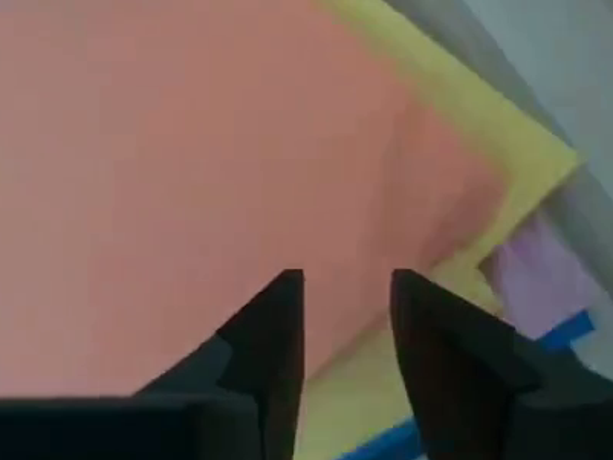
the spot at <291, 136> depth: 5.8 inches
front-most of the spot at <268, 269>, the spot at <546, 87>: the spot at <546, 87>
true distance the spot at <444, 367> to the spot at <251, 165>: 3.6 inches
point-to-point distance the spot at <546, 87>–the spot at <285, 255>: 3.3 inches
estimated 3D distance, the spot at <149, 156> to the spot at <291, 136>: 1.9 inches
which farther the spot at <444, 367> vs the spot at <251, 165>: the spot at <251, 165>
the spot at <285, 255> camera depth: 5.8 inches
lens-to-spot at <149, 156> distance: 6.4 inches
